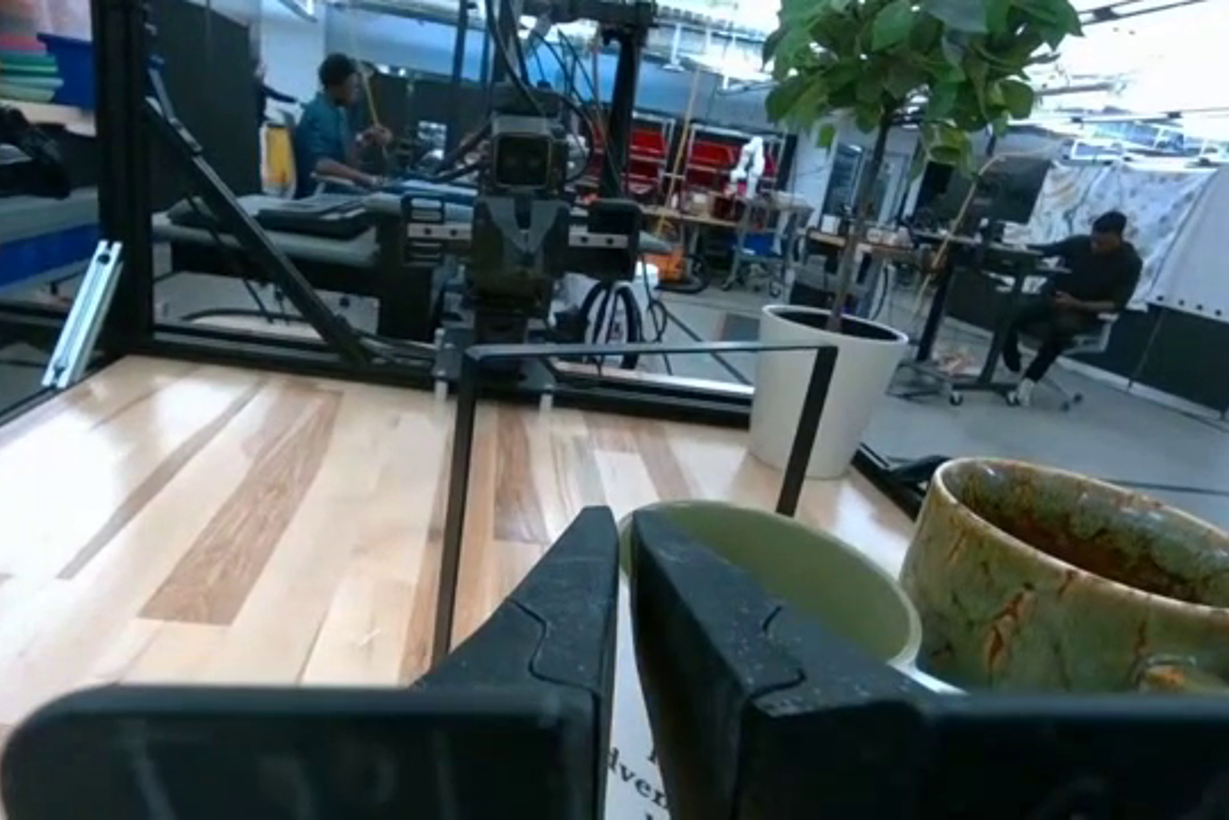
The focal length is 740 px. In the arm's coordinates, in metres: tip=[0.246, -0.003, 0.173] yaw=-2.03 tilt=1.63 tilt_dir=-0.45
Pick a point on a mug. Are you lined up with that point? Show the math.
Mug: at (1084, 593)
Spot straight below the gripper: below the image
Gap right in the image ≈ 0.142 m
Gap up in the image ≈ 0.080 m
Image right, in the arm's axes = (cos(yaw), sin(yaw)) = (cos(-2.03), sin(-2.03)) = (-0.443, -0.896)
Image up, in the arm's axes = (-sin(yaw), cos(yaw)) = (0.896, -0.443)
Move = gap right × image right + gap up × image up = 0.142 × (-0.443, -0.896) + 0.080 × (0.896, -0.443) = (0.009, -0.163) m
Target = tip + move = (0.246, -0.003) + (0.009, -0.163) = (0.255, -0.166) m
Distance to move = √(0.009² + (-0.163)²) = 0.163 m
Lined up (within 0.02 m)? 0.163 ≥ 0.02, so no
